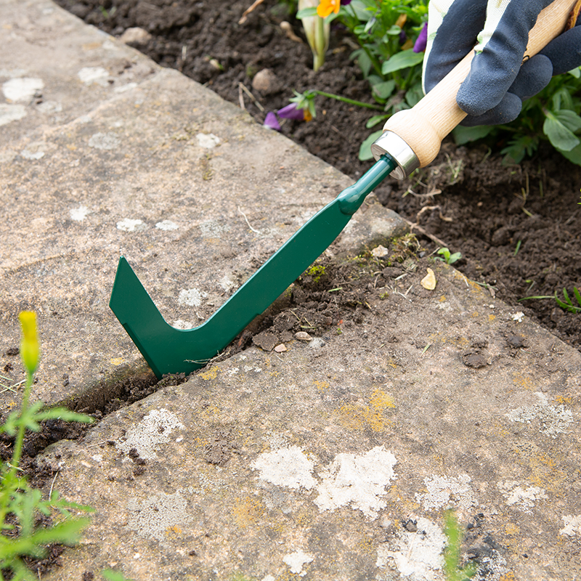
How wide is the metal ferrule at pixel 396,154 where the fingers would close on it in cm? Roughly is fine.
around 3 cm

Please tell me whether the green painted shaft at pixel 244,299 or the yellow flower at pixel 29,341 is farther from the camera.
the green painted shaft

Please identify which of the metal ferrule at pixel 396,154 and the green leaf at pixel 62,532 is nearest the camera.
the green leaf

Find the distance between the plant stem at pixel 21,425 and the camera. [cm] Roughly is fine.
around 37 cm

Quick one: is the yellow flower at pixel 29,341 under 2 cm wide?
yes

